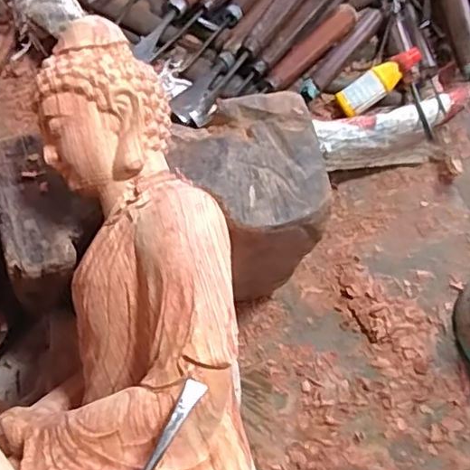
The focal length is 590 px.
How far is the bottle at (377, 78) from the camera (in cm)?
49.4
